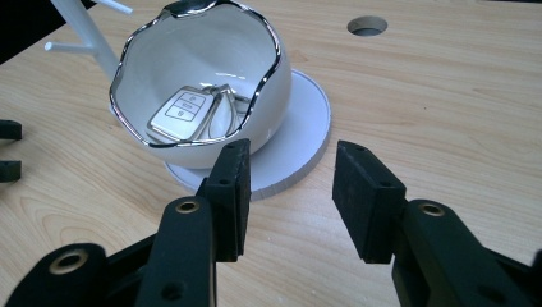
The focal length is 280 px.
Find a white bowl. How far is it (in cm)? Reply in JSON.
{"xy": [210, 44], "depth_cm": 24.4}
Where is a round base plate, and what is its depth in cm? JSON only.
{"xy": [286, 157], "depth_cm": 23.4}
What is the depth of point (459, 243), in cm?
5.8
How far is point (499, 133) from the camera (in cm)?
22.9
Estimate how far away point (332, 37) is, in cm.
35.3
